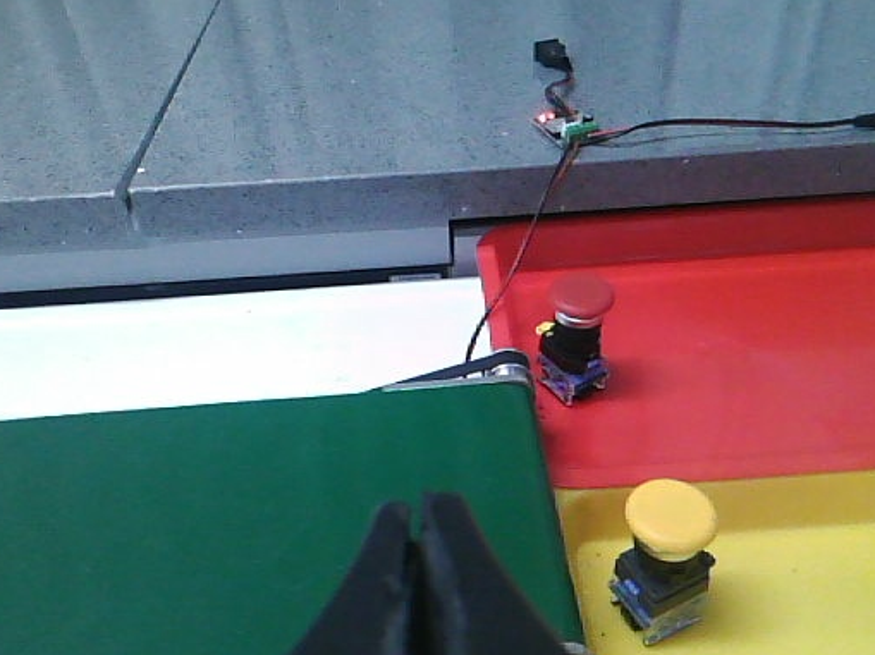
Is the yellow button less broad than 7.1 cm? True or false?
True.
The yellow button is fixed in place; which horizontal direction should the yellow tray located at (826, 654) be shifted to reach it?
Left.
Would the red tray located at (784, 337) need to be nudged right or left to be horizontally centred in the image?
Left.
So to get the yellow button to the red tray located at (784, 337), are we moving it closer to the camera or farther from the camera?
Farther.
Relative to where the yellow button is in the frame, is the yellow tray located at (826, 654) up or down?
Down.
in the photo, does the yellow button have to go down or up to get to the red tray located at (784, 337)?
Up.
